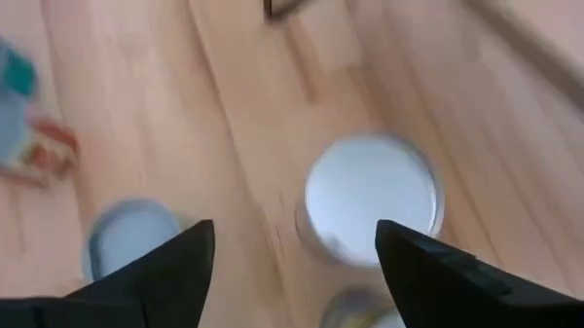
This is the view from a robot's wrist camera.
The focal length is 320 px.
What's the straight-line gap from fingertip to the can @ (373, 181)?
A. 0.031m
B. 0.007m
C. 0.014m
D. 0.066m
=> D.
